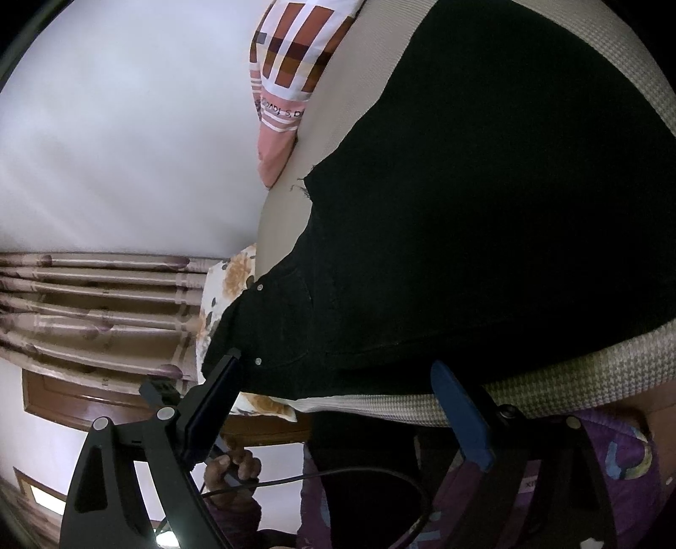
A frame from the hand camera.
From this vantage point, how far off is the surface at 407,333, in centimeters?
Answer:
13.1
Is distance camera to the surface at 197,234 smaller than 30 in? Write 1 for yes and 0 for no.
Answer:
0
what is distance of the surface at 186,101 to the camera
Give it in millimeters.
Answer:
458
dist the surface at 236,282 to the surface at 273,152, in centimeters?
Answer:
50.1
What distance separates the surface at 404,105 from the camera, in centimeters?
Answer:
13.1
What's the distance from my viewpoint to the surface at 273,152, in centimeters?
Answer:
46.3
